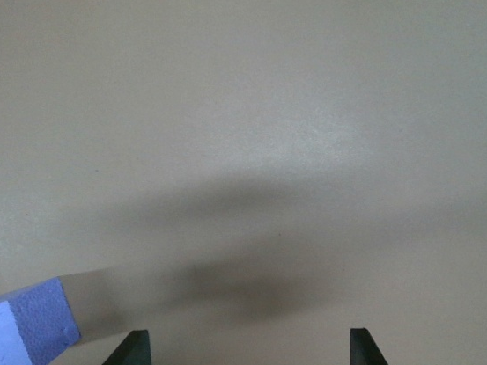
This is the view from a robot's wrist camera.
Gripper needs to go left or right to reach the purple-blue block?
[a] left
[b] right
a
How far forward along the gripper's pointing direction does the purple-blue block sit relative to the gripper's fingertips?
[a] 5.5 centimetres
[b] 9.5 centimetres
b
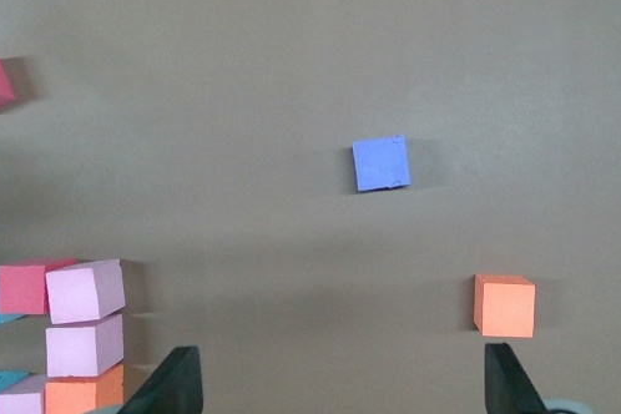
Gripper needs to go left or right to reach the matte purple cube at (379, 158)?
[a] left
[b] right
b
How far forward along the gripper's pointing direction does the matte purple cube at (379, 158) sit relative to the gripper's fingertips?
[a] 14.1 centimetres
[b] 24.0 centimetres
[c] 40.9 centimetres
c
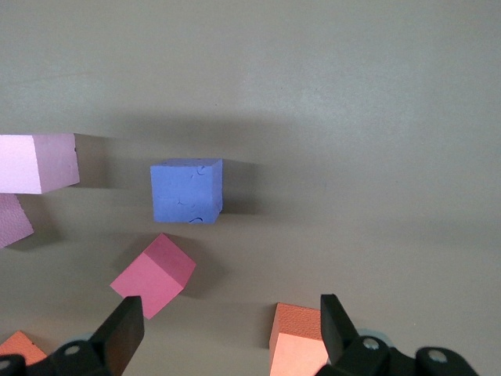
Gripper needs to go left or right to reach the orange block at (298, 352)?
[a] left
[b] right
b
How far forward along the gripper's pointing direction does the purple-blue block at (186, 186) sit relative to the gripper's fingertips?
[a] 14.3 centimetres
[b] 10.1 centimetres
a
